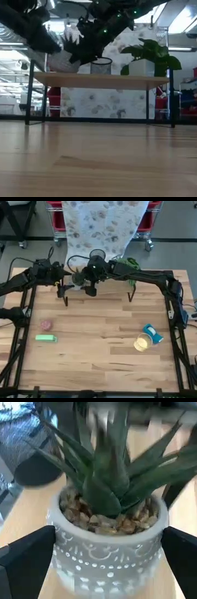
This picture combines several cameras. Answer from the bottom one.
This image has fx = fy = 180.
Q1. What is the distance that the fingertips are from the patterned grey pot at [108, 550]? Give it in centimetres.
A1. 1.9 centimetres

